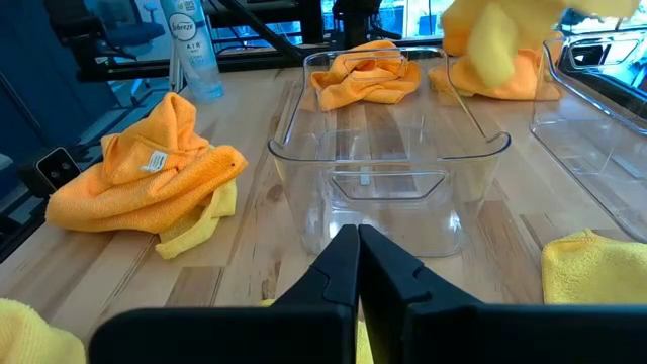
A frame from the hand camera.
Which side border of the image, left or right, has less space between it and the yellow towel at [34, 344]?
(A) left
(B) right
(A) left
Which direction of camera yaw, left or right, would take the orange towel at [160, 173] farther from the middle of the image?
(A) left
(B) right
(B) right
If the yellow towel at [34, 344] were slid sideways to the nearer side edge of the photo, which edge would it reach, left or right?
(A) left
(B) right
(A) left
